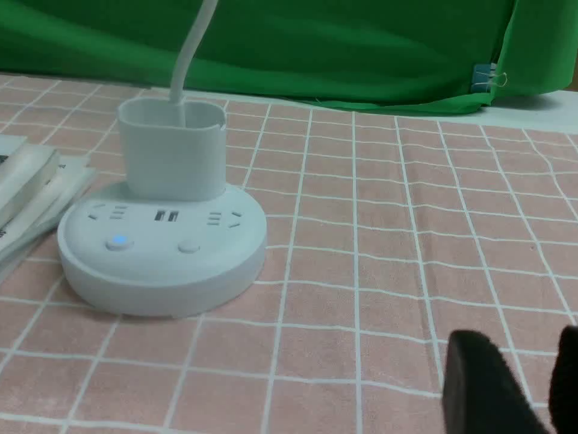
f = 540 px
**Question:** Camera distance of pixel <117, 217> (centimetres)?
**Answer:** Roughly 36.3 cm.

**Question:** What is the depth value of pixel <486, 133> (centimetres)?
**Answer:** Its depth is about 56.6 cm.

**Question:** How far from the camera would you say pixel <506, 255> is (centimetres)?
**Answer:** 40.1 cm, roughly.

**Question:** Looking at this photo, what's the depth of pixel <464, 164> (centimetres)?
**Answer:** That's 51.0 cm.

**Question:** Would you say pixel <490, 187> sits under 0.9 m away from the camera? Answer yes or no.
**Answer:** yes

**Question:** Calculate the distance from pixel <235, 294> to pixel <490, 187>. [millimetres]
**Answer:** I'd say 263 mm.

